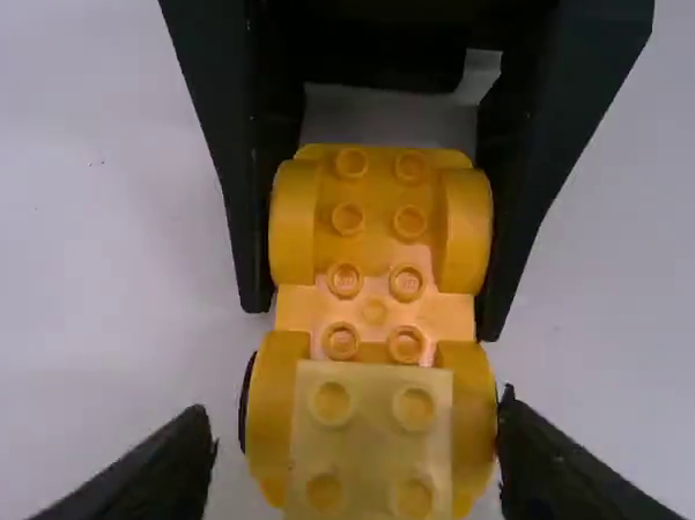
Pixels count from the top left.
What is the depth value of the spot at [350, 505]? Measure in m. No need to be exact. 0.08 m
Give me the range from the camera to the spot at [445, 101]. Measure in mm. 156 mm
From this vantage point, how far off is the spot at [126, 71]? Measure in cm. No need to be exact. 16 cm
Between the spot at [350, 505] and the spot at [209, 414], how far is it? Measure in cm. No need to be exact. 6 cm
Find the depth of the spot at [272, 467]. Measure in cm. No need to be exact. 10 cm
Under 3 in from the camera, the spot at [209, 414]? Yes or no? No
